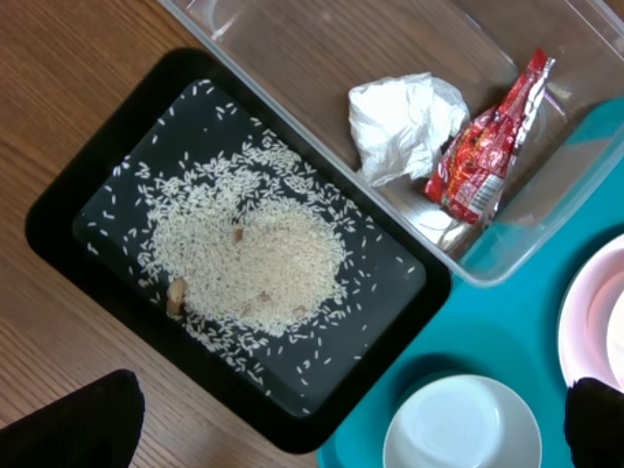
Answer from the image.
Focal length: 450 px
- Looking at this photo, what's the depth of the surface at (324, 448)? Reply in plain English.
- Estimated at 35.6 cm.
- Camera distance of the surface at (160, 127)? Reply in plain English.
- Estimated at 36.3 cm.
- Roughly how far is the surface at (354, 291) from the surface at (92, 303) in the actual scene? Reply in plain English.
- I get 21.2 cm.
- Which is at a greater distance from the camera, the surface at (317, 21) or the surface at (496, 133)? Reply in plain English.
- The surface at (317, 21) is more distant.
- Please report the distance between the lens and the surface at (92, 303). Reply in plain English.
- Depth: 37.5 cm.
